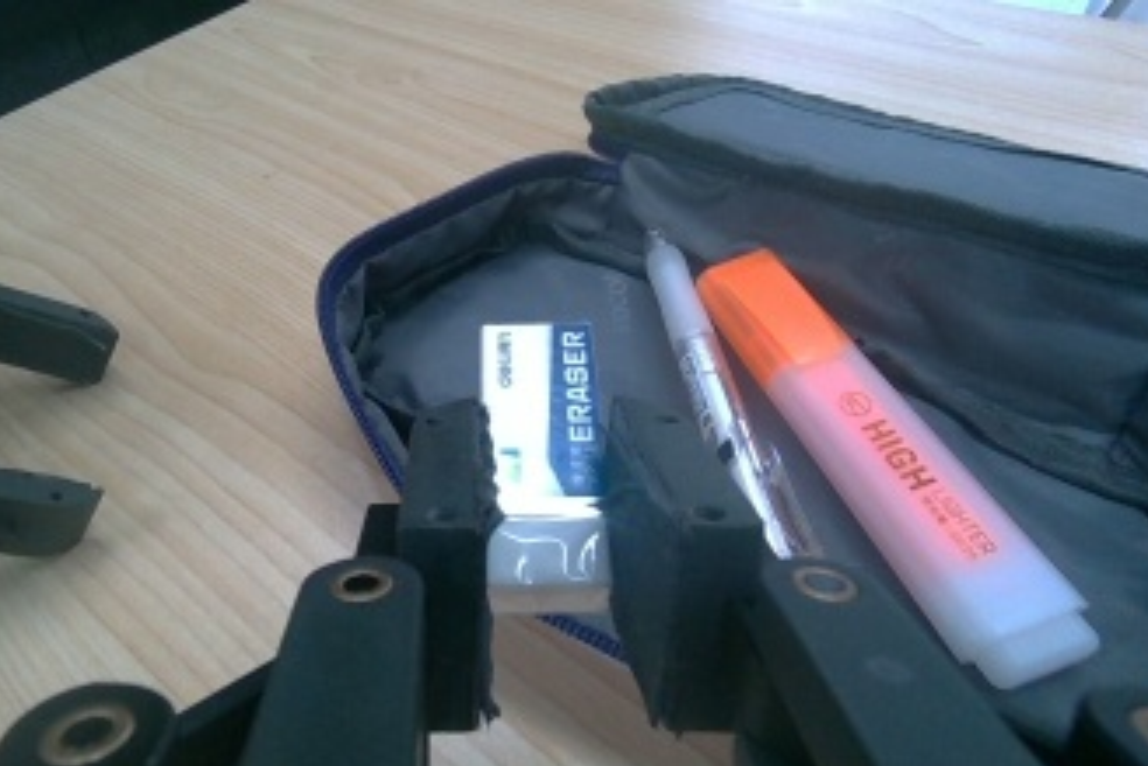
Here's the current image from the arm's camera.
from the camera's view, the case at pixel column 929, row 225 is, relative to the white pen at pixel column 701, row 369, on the right.
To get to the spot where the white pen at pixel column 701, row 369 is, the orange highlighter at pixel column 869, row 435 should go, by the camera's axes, 3.3 cm left, 1.6 cm up and 1.9 cm forward.
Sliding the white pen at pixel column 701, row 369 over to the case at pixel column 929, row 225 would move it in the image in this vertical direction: up.
